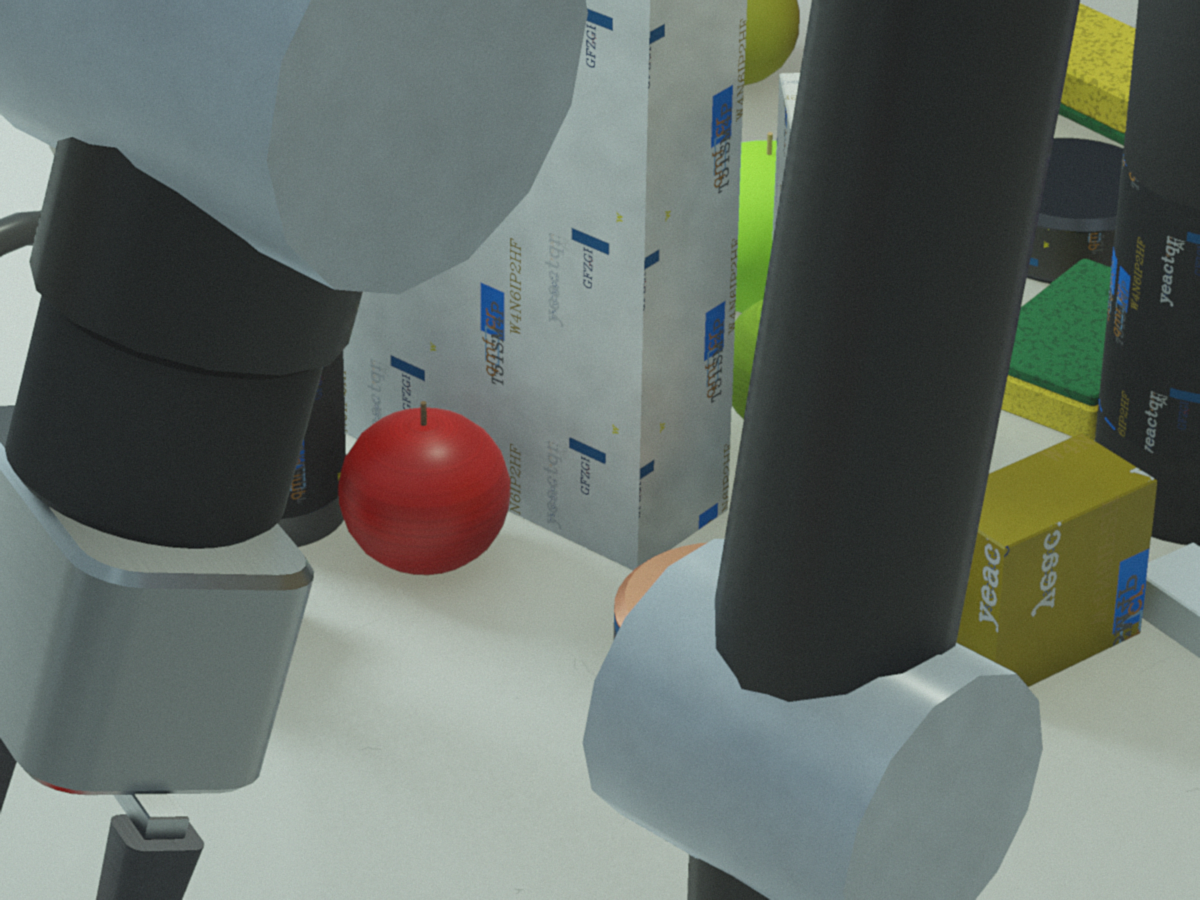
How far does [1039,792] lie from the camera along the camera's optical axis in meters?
1.444

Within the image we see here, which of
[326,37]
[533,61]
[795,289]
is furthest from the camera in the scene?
[795,289]

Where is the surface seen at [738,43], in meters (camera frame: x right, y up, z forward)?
(0.053, 0.155, 1.478)

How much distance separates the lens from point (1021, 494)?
1479 millimetres

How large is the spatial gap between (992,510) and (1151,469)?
12.7 cm

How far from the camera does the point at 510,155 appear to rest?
832 mm

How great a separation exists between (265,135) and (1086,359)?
925mm

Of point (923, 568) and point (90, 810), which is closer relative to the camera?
point (923, 568)

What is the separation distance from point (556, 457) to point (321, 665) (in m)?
0.134

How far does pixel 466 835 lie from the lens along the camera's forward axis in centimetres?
141.8

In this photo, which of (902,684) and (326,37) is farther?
(902,684)

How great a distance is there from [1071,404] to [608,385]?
0.228 metres

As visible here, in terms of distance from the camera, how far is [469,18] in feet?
2.640

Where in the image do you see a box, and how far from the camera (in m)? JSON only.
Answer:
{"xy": [1059, 559], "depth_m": 1.473}

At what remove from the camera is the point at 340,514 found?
1.584m

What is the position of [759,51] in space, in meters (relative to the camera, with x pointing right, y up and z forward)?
(0.077, 0.193, 1.882)

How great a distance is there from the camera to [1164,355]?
1542 mm

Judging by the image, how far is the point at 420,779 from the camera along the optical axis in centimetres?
144.6
